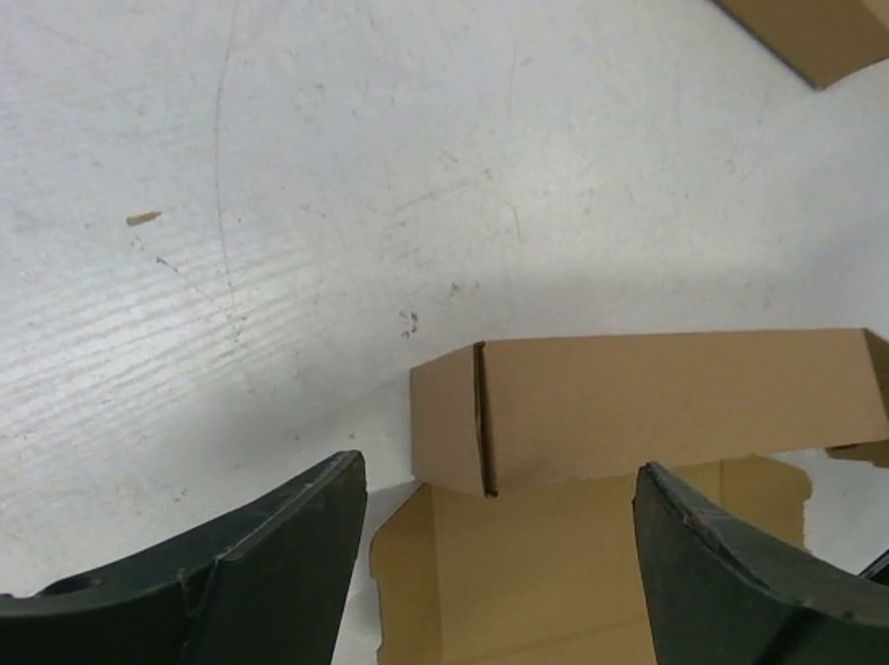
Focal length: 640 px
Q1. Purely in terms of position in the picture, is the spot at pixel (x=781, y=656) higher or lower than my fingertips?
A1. Lower.

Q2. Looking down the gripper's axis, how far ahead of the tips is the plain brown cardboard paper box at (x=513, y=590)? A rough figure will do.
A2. About 4 centimeters.

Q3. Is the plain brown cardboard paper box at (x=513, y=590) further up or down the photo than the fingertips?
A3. Down.

